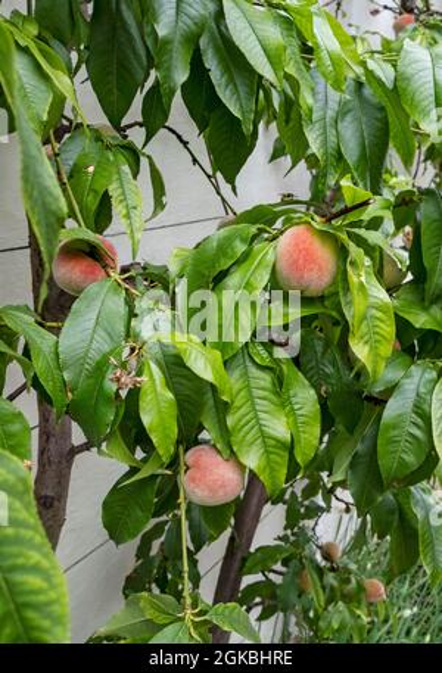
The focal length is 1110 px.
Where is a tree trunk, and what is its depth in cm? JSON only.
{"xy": [47, 421], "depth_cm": 118.5}
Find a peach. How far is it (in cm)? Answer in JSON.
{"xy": [307, 259], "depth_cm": 92.2}
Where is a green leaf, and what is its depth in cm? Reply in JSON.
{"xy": [258, 421], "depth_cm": 93.5}
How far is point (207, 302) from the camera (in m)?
0.96
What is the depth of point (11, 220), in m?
1.35
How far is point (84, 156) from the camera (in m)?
1.00
